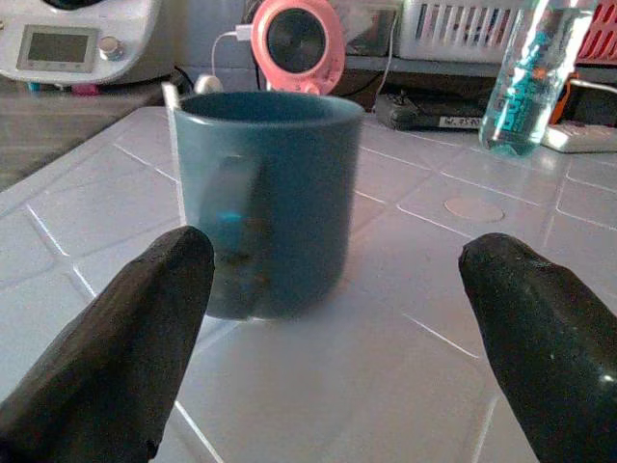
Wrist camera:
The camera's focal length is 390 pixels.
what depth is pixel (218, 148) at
That's 14.1 cm.

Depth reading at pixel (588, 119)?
Close to 54.7 cm.

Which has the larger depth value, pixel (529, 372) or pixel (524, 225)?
Pixel (524, 225).

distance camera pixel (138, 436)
Around 6.4 cm.

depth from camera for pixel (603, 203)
Looks like 32.2 cm.

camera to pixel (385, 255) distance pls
22.8 cm, roughly.

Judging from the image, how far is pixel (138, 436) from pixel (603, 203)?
The distance is about 37.8 cm.

